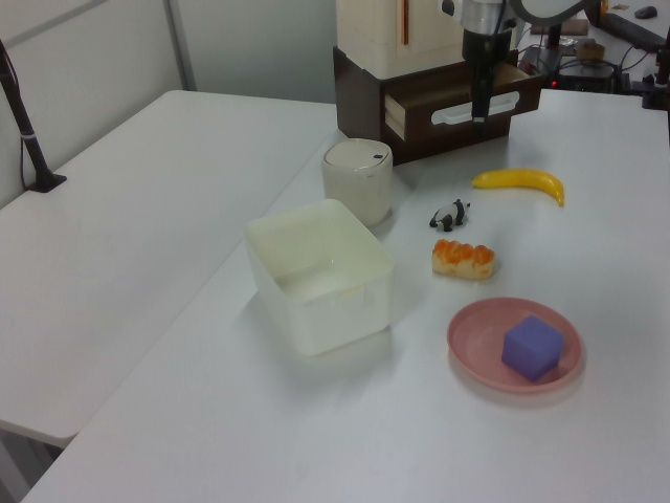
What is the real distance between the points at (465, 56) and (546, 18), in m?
0.195
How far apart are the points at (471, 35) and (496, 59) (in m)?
0.055
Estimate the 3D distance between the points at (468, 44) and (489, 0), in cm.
8.4
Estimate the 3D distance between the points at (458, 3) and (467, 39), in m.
0.055
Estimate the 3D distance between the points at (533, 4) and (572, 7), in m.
0.049
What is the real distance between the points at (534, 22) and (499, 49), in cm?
13.4
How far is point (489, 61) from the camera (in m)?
1.005
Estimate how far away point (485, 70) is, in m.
1.016
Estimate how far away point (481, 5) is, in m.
0.942
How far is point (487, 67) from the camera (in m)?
1.012
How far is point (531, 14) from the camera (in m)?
0.843
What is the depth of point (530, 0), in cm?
82.8
